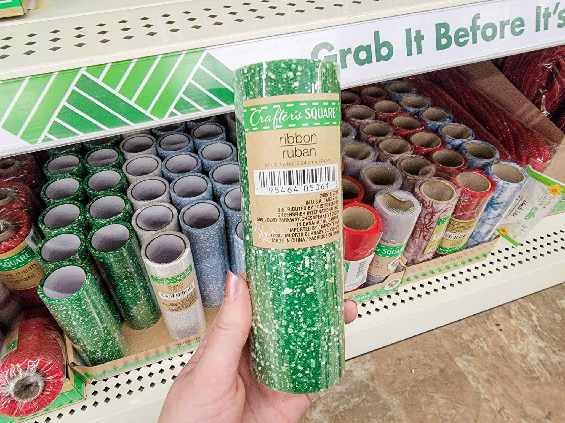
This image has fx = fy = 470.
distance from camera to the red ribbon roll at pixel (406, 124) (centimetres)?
59.8 centimetres
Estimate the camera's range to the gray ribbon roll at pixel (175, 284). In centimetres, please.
42.2 centimetres
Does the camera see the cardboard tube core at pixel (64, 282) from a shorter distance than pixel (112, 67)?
Nope
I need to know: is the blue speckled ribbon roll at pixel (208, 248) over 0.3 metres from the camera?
Yep
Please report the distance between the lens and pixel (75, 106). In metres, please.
0.318 metres
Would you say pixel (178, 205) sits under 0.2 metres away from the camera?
Nope
